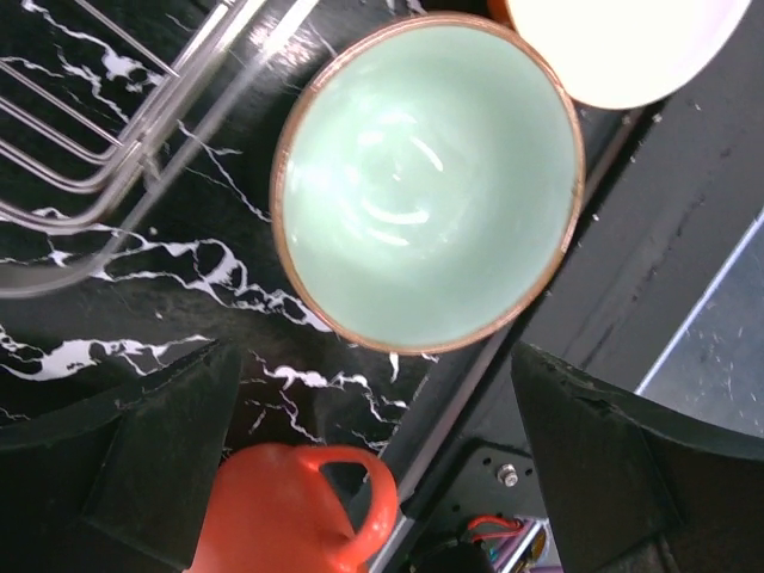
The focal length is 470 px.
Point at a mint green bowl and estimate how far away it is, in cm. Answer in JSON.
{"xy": [427, 182], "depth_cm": 20.3}
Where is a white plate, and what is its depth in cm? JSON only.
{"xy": [618, 54], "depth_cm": 17.8}
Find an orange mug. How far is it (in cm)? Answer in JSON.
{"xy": [275, 519], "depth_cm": 19.8}
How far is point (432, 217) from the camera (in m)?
0.21
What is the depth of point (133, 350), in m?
0.21
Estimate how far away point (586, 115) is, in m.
0.24
